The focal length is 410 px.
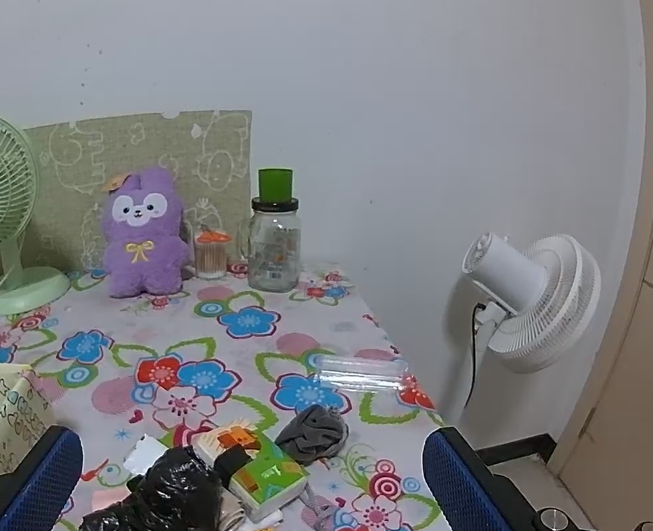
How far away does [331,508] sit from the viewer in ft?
0.873

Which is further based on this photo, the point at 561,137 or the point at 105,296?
the point at 561,137

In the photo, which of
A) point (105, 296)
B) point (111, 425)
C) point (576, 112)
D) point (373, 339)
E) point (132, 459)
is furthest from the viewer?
point (576, 112)

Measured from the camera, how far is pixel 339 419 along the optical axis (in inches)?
12.13

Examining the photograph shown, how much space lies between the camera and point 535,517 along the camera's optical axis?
0.068 m

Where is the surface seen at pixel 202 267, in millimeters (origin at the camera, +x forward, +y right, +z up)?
(666, -205, -2)

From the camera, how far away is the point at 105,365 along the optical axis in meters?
0.408

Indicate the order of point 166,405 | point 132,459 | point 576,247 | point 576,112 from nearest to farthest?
1. point 132,459
2. point 166,405
3. point 576,247
4. point 576,112

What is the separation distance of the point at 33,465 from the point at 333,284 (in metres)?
0.621

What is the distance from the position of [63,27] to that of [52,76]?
3.81 inches

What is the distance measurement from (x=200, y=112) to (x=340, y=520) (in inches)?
25.29

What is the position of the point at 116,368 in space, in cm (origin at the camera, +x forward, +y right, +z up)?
(40.5, -23.2, -11.3)

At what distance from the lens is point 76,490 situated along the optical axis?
241 millimetres

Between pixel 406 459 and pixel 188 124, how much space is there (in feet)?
2.003

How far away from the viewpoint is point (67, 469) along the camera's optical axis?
0.264ft

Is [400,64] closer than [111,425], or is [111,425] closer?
[111,425]

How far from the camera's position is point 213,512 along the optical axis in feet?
0.654

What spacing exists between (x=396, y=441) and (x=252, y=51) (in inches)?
24.91

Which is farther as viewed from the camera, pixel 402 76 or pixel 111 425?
pixel 402 76

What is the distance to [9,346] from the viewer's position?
41.6 centimetres

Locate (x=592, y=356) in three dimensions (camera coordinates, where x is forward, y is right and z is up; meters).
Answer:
(1.109, 0.876, -0.253)

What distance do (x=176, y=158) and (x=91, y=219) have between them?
0.196m

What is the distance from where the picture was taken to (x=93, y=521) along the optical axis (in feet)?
0.614
